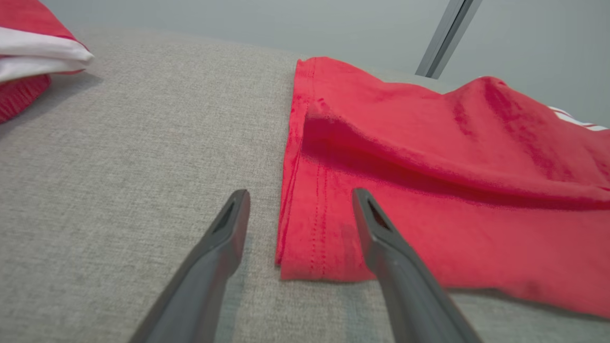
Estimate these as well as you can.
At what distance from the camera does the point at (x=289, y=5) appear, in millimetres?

479 mm.

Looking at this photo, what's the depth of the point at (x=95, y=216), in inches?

4.6 in.

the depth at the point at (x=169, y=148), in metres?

0.153 m.

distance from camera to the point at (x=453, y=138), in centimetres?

19.7 cm.

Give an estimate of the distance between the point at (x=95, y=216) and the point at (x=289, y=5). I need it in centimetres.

50.1 cm.

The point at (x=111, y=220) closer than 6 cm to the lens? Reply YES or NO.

NO.

